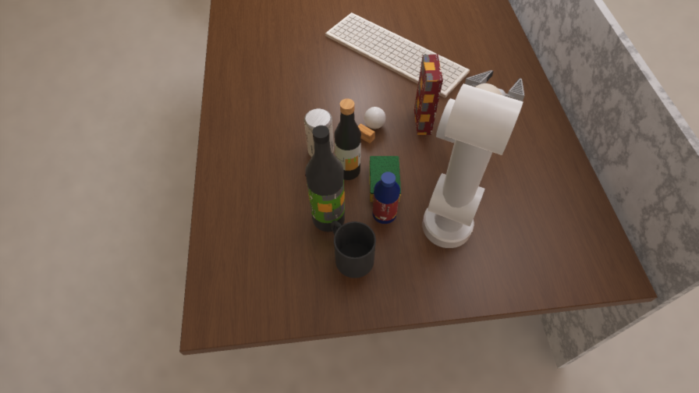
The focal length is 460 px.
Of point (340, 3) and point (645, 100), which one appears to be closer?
point (645, 100)

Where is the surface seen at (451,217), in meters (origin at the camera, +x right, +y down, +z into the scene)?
(0.208, 0.044, 0.936)

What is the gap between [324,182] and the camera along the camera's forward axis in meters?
0.883

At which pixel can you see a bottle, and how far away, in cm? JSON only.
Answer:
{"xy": [348, 140], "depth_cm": 100.1}

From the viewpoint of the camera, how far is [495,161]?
1.148 m

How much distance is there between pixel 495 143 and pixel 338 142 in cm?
42.0

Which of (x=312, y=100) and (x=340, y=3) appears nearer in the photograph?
(x=312, y=100)

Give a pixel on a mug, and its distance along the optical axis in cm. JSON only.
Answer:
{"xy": [353, 246], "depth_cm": 101.8}

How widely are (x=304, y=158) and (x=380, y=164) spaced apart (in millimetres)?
199

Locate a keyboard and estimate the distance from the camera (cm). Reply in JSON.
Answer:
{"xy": [392, 51], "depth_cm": 135.5}

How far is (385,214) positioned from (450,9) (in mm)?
840

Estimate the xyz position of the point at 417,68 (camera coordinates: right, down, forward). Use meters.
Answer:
(0.196, -0.369, 1.313)

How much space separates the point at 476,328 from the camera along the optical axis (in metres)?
1.526

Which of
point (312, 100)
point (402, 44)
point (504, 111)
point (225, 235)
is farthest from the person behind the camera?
point (402, 44)

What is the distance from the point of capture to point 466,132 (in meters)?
0.683

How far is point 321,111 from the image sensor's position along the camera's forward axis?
108.0 centimetres

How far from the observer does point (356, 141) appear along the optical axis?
3.310ft

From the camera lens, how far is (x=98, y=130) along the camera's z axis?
2.018 metres

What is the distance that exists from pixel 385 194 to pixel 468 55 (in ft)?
2.113

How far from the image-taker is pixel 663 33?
2.351 metres
